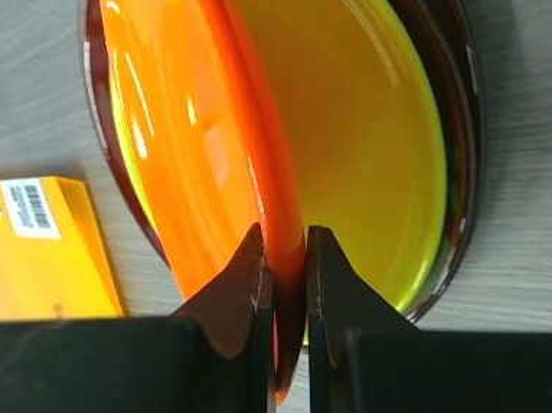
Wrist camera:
What depth does the camera see the point at [277, 157] at?
a: 2 inches
b: 3 inches
c: 5 inches
d: 1 inch
c

What's the depth of the point at [539, 197] in this frame?
a: 4 inches
b: 6 inches
b

Judging by depth only, is the point at [346, 89] nearer to the viewer than the point at [26, 291]?
a: No
b: Yes
b

Which is the far one, the point at [515, 238] or the point at [156, 266]?
a: the point at [156, 266]
b: the point at [515, 238]
a

How far away from the viewer does the point at [348, 114] sit?
a: 2 inches
b: 12 inches
c: 4 inches
d: 7 inches
d

